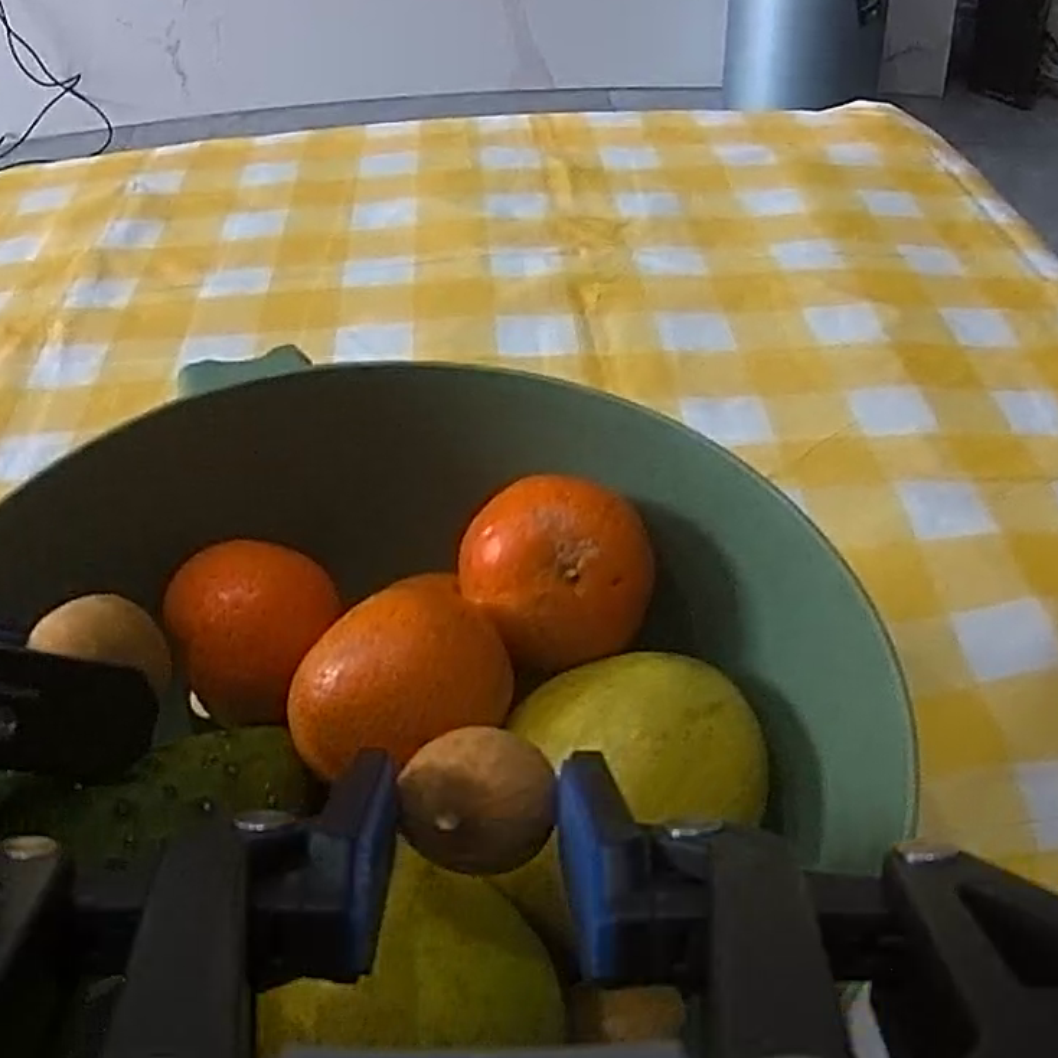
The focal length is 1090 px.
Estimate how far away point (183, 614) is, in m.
0.24
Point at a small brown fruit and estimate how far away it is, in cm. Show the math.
Location: (477, 787)
Edges: (476, 725), (476, 874)
Span in the image = 874 - 725 = 149 px
Real span ≈ 1.9 cm
Distance = focal length · real span / span in the image = 1090 · 1.9 / 149 = 13.9 cm
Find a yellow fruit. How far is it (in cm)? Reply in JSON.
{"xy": [461, 970], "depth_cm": 16.8}
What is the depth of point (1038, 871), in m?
0.23
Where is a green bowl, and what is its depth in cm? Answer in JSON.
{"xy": [356, 463], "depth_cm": 25.9}
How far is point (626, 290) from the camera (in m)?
0.43
